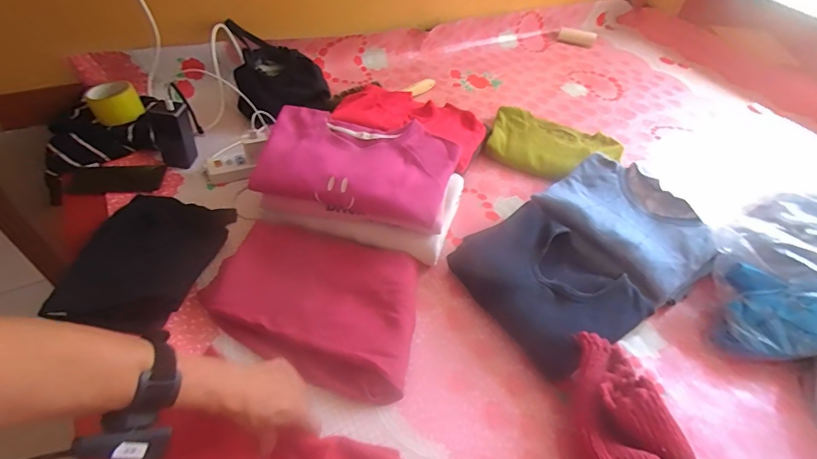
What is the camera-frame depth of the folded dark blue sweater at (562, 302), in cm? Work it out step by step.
Opposite edges: (502, 221), (614, 343)
True size across the line of sight: about 28.7 cm
Size in the image = sqrt((614 - 502)^2 + (343 - 221)^2) = 166 px
Focal length: about 410 px
Depth = focal length * true size / size in the image = 410 * 28.7 / 166 = 70.9 cm
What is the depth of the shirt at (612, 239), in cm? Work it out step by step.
Opposite edges: (558, 180), (699, 278)
True size across the line of sight: about 32.6 cm
Size in the image = sqrt((699 - 558)^2 + (278 - 180)^2) = 172 px
Depth = focal length * true size / size in the image = 410 * 32.6 / 172 = 77.7 cm
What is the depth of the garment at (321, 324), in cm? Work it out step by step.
Opposite edges: (199, 291), (411, 342)
True size across the line of sight: about 35.2 cm
Size in the image = sqrt((411 - 199)^2 + (342 - 291)^2) = 218 px
Depth = focal length * true size / size in the image = 410 * 35.2 / 218 = 66.2 cm
